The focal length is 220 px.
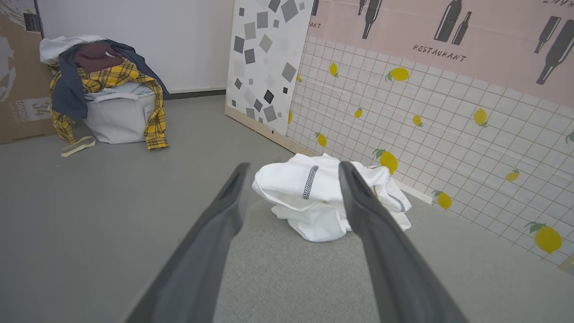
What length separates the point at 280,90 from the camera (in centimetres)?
120.8

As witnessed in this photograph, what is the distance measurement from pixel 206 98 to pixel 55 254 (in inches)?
56.60

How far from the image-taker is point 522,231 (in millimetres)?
724

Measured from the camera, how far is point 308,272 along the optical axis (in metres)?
0.268

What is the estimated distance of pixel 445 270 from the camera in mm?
302

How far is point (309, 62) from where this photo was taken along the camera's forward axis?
1.059m

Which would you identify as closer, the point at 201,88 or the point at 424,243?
the point at 424,243

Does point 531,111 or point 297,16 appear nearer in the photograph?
point 531,111

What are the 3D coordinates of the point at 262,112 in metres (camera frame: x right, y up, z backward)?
(-0.137, 0.246, -1.337)

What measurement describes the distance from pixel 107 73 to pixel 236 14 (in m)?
0.727

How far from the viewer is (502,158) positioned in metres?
0.714

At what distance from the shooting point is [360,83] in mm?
941

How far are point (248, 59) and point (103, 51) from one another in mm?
674

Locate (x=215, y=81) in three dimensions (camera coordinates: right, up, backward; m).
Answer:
(-0.583, 0.603, -1.850)

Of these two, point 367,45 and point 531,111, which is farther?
point 367,45

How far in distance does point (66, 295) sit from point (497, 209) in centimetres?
132.6

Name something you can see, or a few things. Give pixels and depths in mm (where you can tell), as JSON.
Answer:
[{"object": "laundry basket", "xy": [118, 118], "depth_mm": 988}, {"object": "pink panel", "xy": [440, 53], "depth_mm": 747}, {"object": "cardboard", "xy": [23, 89]}]

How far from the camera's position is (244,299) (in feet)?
0.765
